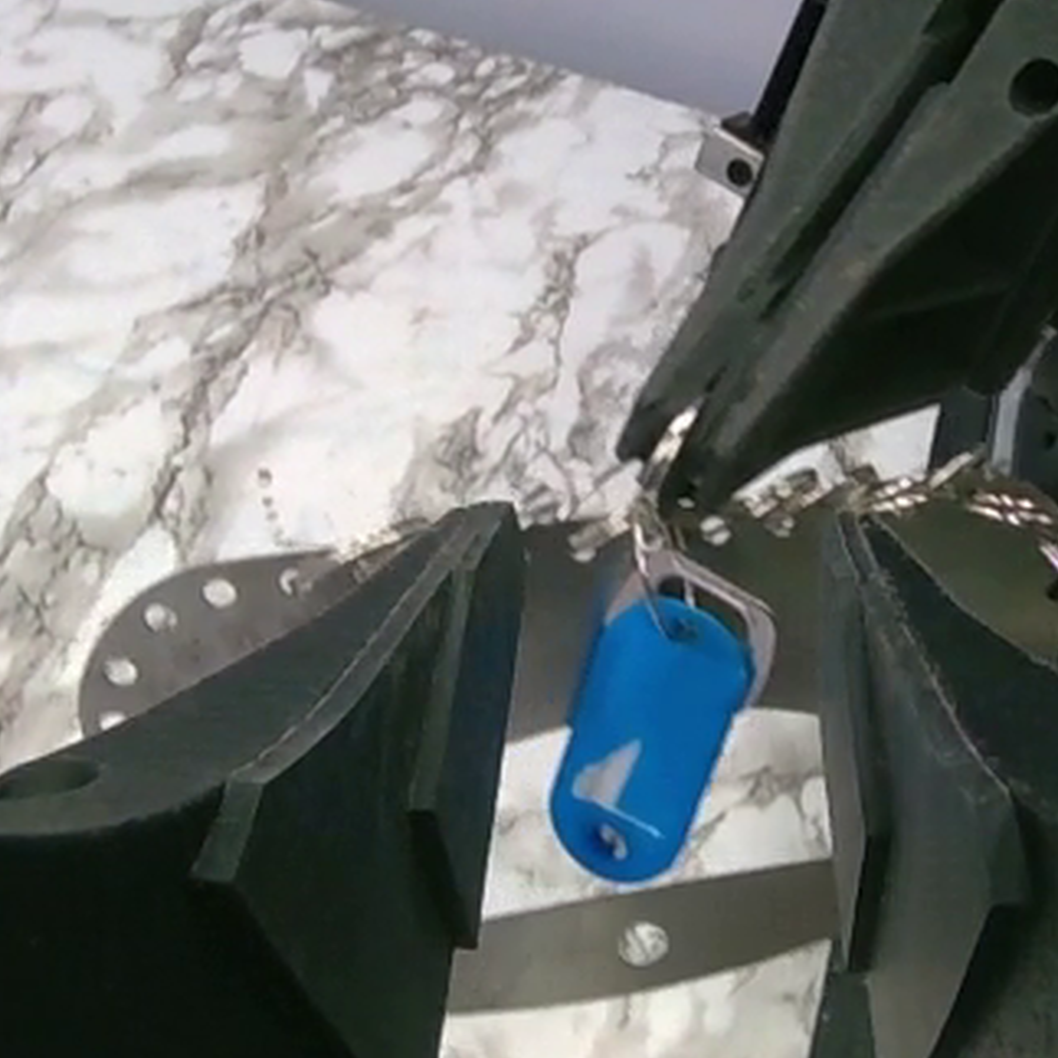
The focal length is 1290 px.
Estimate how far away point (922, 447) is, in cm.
62.1
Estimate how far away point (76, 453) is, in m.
0.535
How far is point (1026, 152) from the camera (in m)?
0.198
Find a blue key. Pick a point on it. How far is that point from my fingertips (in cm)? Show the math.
Where the fingertips would meet: pixel (663, 542), depth ~ 14.9 cm
Blue key: pixel (663, 682), depth ~ 17.7 cm
Forward = object depth - fingertip depth = 17.7 - 14.9 = 2.8 cm
Right of the fingertips ~ -0.1 cm
Down from the fingertips ~ 2.3 cm
Straight-line distance = sqrt(forward**2 + right**2 + down**2) = sqrt(2.8**2 + (-0.1)**2 + 2.3**2) = 3.6 cm
